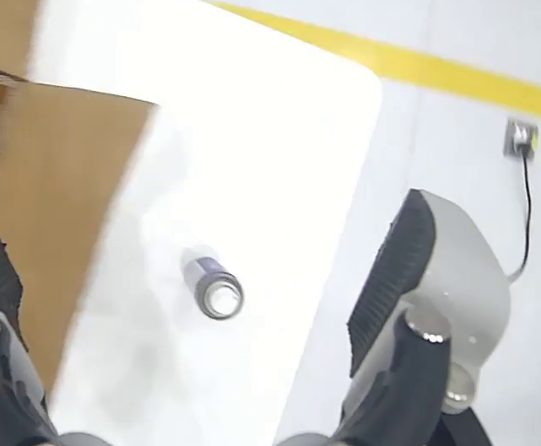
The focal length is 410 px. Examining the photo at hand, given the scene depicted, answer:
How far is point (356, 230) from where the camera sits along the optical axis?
3.730 ft

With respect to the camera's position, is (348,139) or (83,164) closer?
(83,164)

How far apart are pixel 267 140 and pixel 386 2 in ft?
3.000

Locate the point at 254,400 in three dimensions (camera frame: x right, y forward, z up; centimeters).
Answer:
(-2.2, 48.7, -20.5)

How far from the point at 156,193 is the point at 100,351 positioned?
177 mm

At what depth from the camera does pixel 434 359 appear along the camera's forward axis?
0.077 meters

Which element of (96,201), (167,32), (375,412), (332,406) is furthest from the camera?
(332,406)

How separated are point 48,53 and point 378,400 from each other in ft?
1.431

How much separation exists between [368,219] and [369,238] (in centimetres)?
5.0

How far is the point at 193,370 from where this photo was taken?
46.1 cm

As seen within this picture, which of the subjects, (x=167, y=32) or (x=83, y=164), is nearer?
(x=83, y=164)

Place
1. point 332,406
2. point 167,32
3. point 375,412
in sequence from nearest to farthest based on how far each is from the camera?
point 375,412, point 167,32, point 332,406

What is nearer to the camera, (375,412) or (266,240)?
(375,412)

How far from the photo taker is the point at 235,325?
469 millimetres

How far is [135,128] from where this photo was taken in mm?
196

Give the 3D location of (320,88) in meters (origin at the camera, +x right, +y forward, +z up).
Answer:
(0.056, 0.468, 0.152)

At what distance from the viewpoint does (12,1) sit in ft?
0.697

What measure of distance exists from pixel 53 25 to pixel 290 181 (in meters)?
0.306

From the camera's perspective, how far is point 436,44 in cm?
118.3

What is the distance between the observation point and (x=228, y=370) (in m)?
0.473

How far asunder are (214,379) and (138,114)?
357mm

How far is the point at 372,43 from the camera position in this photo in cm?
111.9

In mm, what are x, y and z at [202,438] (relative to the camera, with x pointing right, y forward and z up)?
(-78, 474, -244)
